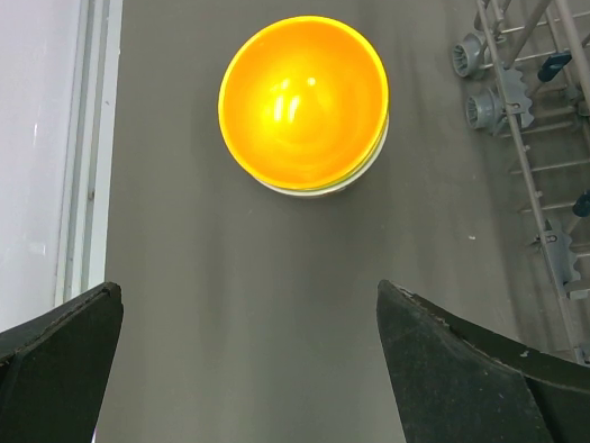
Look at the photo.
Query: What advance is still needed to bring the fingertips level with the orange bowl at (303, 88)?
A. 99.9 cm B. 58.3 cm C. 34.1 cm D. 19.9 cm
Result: D.
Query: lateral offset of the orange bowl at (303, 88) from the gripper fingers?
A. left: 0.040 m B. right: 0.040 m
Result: B.
